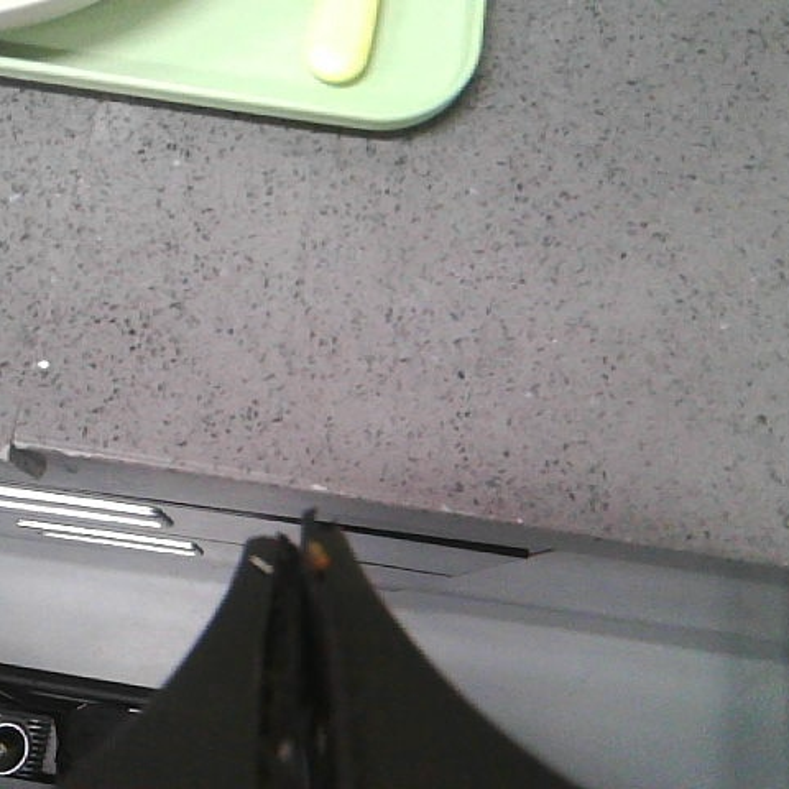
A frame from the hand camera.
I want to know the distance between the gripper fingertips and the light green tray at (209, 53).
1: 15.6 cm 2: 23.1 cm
2
